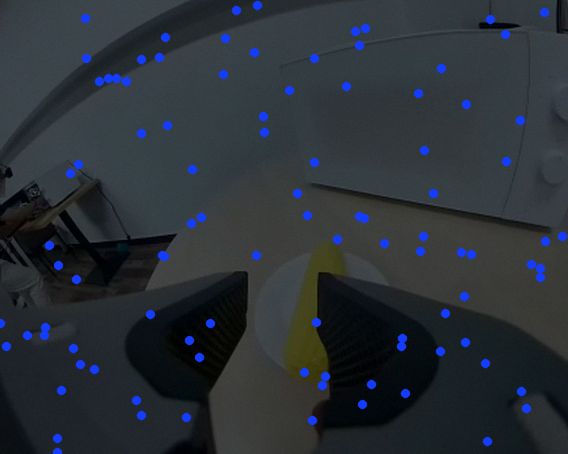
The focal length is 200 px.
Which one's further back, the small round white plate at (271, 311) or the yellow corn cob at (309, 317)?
small round white plate
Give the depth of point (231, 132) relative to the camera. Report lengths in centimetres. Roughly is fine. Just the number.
110
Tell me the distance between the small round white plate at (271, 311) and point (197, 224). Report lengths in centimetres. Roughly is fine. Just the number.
29
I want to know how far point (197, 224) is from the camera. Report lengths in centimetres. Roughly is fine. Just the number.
45
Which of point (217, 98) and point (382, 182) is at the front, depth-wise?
point (382, 182)
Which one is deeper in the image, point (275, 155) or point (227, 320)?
point (275, 155)
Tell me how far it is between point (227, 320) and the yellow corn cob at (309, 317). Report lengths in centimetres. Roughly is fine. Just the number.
12
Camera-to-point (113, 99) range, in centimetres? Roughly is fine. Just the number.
94
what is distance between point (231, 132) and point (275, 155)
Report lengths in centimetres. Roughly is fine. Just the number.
31
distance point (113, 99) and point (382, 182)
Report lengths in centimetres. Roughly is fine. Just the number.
163
